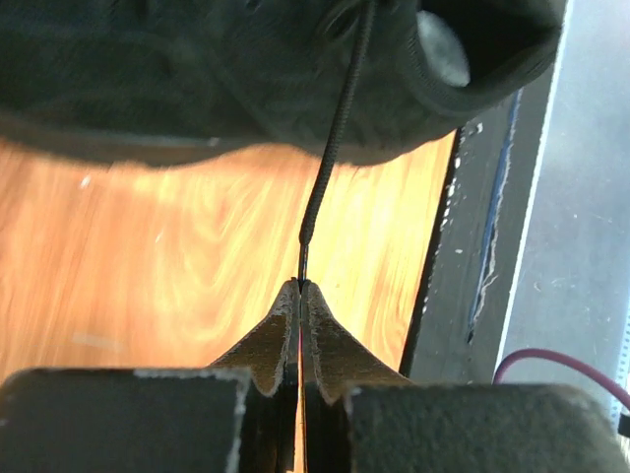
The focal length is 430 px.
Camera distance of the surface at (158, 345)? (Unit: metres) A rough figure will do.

0.20 m

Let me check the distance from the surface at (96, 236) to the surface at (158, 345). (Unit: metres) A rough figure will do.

0.06 m

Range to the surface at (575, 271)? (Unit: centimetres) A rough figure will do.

49 cm

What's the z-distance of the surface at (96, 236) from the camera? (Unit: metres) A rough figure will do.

0.18 m

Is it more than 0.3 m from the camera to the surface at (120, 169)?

no

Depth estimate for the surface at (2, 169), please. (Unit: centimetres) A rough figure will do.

16 cm

